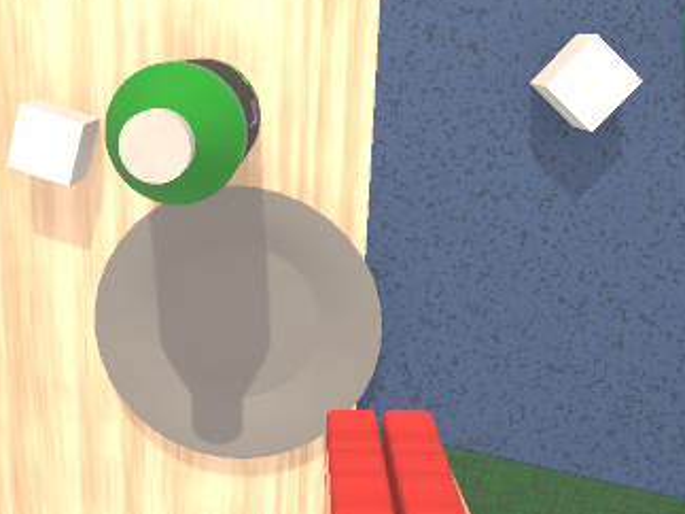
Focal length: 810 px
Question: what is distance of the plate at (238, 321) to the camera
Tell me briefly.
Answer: The plate at (238, 321) is at a depth of 51.3 cm.

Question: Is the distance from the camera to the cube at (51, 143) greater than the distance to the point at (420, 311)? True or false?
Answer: false

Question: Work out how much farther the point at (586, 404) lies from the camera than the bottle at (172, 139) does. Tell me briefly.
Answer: The extra depth of the point at (586, 404) over the bottle at (172, 139) is 20.3 cm.

